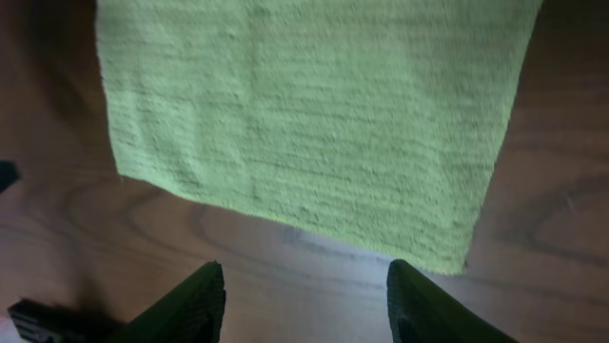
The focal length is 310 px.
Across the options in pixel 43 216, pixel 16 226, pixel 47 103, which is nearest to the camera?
pixel 47 103

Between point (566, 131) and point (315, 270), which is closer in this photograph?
point (566, 131)

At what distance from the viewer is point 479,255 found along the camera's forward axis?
174mm

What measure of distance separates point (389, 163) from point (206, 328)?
5.24 inches

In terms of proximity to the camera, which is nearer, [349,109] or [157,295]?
[349,109]

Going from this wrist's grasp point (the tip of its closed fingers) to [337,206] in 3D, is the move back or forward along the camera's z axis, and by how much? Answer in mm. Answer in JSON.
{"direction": "forward", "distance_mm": 108}

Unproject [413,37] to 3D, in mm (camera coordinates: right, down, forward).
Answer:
(57, -67, 156)

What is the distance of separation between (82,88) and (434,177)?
302mm

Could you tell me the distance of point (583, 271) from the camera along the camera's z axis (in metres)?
0.155

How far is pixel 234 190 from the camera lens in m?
0.237

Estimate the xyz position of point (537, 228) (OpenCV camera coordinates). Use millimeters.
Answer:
(122, 30, 158)

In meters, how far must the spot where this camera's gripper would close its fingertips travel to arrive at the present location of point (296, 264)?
0.143

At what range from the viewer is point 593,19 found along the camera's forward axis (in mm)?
127

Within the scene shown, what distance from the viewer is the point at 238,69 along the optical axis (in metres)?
0.204

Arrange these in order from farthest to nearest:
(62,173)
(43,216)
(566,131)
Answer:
1. (43,216)
2. (62,173)
3. (566,131)

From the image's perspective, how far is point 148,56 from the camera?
0.762ft

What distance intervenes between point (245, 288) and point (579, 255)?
226 millimetres

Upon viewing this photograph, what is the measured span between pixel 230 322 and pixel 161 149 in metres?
0.171

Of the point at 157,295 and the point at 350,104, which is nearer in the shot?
the point at 350,104

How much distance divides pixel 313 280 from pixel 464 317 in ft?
0.590

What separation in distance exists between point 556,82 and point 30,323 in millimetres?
655

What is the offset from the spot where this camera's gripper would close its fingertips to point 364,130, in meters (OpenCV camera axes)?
(0.037, -0.058, 0.087)

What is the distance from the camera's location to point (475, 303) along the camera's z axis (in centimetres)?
18.3

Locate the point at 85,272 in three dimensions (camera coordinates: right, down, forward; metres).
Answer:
(-0.270, 0.127, 0.382)

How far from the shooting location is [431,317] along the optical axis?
0.212ft

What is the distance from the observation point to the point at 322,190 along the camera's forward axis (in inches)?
8.05

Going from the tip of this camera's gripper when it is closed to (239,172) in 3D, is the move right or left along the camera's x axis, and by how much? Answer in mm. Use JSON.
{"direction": "left", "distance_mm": 46}
